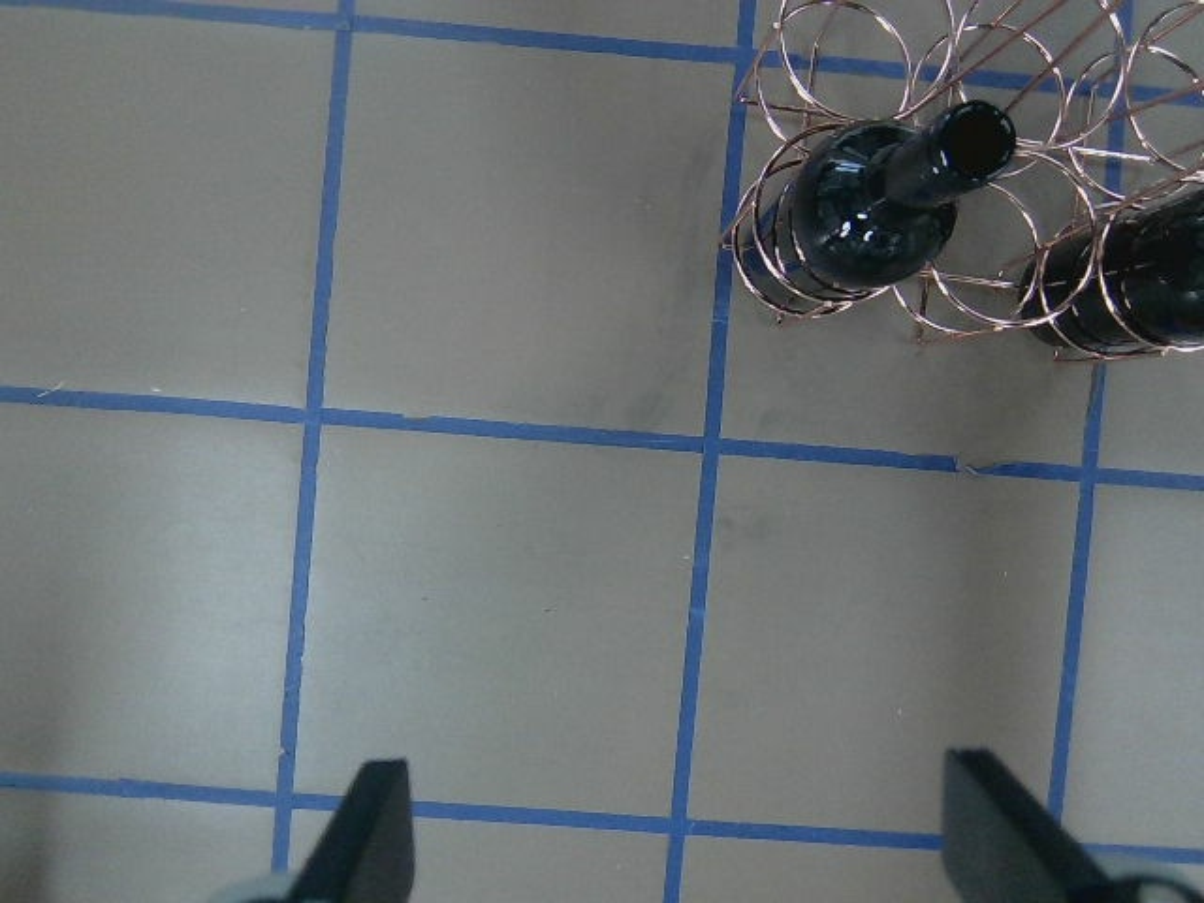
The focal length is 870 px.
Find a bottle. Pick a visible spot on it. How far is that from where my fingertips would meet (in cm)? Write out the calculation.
Where the fingertips would meet: at (671, 772), depth ~ 16.0 cm
Bottle: at (868, 211), depth ~ 35.2 cm
Forward = object depth - fingertip depth = 35.2 - 16.0 = 19.2 cm
Right of the fingertips ~ 9.3 cm
Down from the fingertips ~ -15.5 cm
Straight-line distance = sqrt(forward**2 + right**2 + down**2) = sqrt(19.2**2 + 9.3**2 + (-15.5)**2) = 26.4 cm
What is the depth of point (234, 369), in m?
0.53
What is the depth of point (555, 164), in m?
0.53
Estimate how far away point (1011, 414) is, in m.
0.54
